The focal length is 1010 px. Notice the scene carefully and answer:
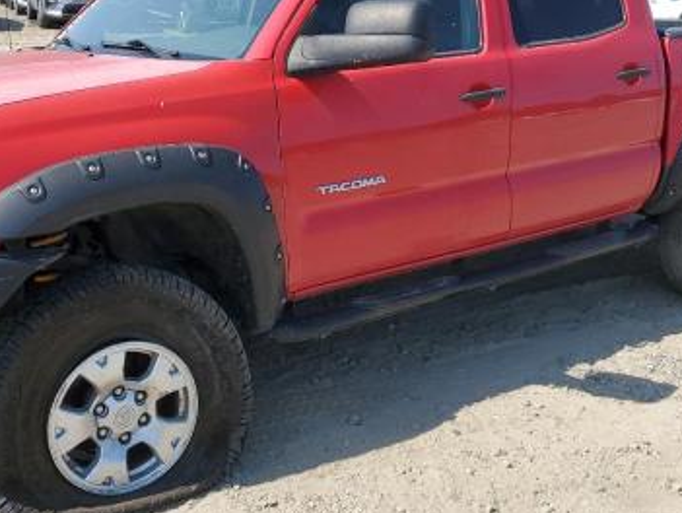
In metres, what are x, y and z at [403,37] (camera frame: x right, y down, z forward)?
(0.20, -0.69, 3.20)

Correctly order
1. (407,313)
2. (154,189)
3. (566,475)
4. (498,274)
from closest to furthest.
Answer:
(154,189), (566,475), (498,274), (407,313)

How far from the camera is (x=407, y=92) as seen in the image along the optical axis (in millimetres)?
3564

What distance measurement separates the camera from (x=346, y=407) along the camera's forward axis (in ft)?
12.8

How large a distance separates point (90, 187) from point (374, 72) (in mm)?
1157

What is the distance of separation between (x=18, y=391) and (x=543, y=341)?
2578 millimetres

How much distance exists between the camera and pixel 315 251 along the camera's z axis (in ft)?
11.2

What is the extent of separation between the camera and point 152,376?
9.96ft

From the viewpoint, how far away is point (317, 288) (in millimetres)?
3519

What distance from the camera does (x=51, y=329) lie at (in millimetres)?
2804

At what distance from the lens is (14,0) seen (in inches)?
1015

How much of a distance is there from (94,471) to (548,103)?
7.42 ft

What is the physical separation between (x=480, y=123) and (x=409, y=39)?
716 millimetres

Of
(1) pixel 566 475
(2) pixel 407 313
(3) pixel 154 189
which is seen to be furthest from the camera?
(2) pixel 407 313

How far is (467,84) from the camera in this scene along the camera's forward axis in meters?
3.77

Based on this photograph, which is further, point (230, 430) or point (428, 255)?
point (428, 255)

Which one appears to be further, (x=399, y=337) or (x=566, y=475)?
(x=399, y=337)

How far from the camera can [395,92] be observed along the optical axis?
353 centimetres

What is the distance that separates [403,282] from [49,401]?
1.53 meters

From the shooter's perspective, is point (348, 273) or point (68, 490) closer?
point (68, 490)

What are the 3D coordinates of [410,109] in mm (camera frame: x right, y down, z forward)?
(245, -516, 3574)

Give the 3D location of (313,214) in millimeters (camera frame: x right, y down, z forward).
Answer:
(-91, -139, 3368)

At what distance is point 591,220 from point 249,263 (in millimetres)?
1907
